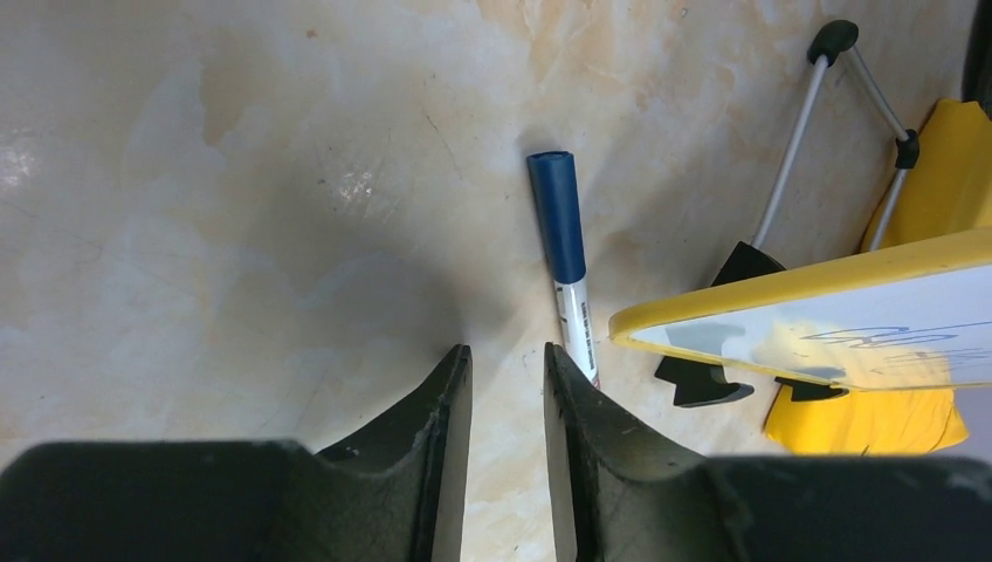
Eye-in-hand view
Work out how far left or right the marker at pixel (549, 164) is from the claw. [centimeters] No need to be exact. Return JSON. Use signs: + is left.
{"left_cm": -1}
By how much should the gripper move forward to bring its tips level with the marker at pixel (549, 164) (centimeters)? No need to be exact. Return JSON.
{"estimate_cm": 3}
